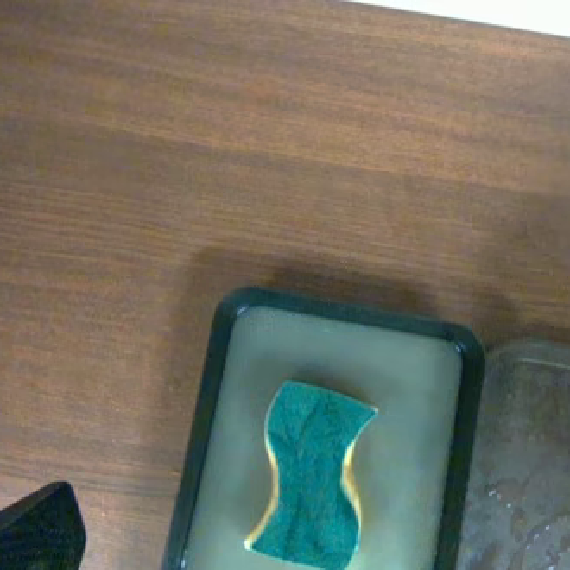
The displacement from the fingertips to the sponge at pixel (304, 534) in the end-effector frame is 4 cm to the left, 22 cm down and 20 cm forward.
